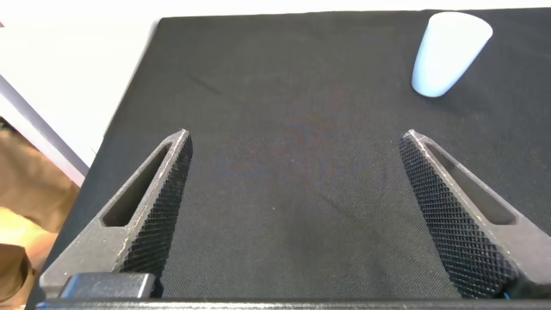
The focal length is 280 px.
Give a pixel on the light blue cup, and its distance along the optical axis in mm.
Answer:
[448,54], 368 mm

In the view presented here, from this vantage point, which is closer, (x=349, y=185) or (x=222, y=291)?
(x=222, y=291)

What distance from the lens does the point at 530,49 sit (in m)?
0.51

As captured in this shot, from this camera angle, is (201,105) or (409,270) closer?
(409,270)

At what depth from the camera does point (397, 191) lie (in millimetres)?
333

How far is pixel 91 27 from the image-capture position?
439mm

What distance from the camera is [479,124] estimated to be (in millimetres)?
396

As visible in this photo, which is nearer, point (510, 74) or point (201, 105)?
point (201, 105)

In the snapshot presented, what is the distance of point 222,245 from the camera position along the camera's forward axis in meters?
0.30

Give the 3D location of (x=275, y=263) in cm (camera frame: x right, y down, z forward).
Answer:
(0.6, 11.2, 28.4)

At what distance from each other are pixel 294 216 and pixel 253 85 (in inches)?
9.30

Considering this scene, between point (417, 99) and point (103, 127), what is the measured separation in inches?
22.22

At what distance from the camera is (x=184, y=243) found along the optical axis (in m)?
0.30

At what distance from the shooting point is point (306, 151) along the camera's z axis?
1.221ft

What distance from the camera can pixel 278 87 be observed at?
451 mm

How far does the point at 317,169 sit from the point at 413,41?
0.36 metres

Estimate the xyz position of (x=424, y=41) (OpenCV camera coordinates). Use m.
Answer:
(0.219, -0.159, 0.392)

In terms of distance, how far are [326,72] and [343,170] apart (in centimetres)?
19.9
